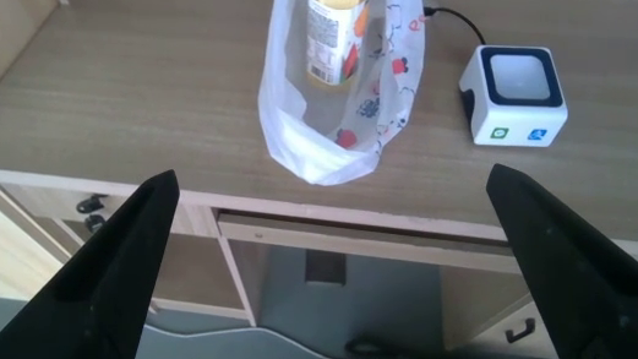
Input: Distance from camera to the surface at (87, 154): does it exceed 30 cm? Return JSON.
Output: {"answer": true}
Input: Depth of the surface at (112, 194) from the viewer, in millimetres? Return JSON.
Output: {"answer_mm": 469}
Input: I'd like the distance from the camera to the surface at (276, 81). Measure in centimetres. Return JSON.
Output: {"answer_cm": 41.9}
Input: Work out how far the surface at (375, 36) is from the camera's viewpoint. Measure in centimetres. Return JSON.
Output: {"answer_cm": 62.5}
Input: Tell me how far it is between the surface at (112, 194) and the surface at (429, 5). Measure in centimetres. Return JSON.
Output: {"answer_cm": 57.4}
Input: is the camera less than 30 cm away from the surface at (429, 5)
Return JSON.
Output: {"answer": false}
